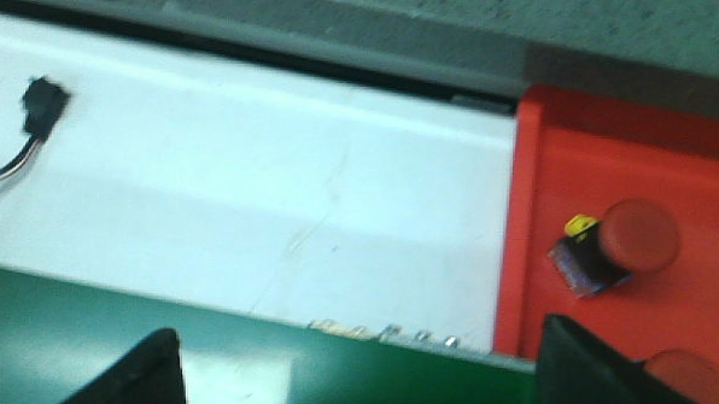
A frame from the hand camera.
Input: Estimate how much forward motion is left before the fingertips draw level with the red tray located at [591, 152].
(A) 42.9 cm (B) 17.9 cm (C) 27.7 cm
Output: C
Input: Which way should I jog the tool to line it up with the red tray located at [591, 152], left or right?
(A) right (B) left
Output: A
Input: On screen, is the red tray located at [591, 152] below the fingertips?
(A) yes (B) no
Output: B
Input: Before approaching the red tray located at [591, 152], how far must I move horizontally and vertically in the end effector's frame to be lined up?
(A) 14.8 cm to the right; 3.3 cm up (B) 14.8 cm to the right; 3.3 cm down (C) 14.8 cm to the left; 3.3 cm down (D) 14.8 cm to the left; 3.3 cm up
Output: B
